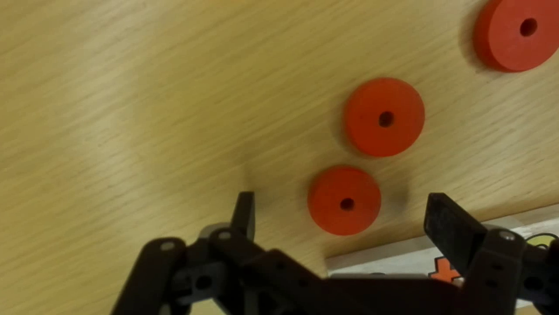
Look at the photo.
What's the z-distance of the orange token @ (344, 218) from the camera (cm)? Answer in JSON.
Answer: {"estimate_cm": 16.2}
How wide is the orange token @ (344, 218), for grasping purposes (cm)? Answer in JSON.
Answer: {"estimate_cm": 3.6}
